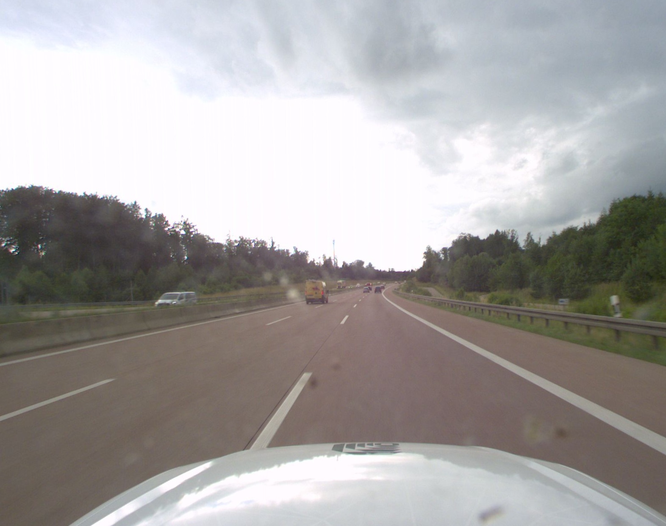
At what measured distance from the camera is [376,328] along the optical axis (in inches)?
645

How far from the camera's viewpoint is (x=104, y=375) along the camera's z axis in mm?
8045

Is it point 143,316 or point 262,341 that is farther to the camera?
point 143,316

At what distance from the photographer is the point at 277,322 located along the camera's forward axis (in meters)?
20.3

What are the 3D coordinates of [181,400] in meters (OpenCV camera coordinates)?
(-2.14, 1.94, 5.90)

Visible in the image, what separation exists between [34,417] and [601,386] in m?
7.79

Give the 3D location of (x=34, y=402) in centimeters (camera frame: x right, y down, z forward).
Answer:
(-429, 200, 613)

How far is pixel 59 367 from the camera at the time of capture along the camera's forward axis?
9.11 m

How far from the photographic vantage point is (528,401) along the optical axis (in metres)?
5.19

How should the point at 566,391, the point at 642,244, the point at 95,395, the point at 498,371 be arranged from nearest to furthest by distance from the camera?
1. the point at 566,391
2. the point at 95,395
3. the point at 498,371
4. the point at 642,244

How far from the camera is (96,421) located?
504cm

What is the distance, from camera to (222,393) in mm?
6271

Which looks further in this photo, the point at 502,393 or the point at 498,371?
the point at 498,371

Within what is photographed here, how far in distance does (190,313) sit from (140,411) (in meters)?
17.8

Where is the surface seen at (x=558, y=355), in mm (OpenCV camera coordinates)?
(5055, 2030, 8766)

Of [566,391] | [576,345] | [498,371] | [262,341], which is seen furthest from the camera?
[262,341]

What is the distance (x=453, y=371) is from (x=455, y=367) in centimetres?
34

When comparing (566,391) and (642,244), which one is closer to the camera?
(566,391)

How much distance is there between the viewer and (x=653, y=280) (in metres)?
50.4

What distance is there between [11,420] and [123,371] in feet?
10.3

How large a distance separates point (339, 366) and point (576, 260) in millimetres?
66847

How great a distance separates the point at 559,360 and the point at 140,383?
803 cm

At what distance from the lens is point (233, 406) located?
5.49 meters
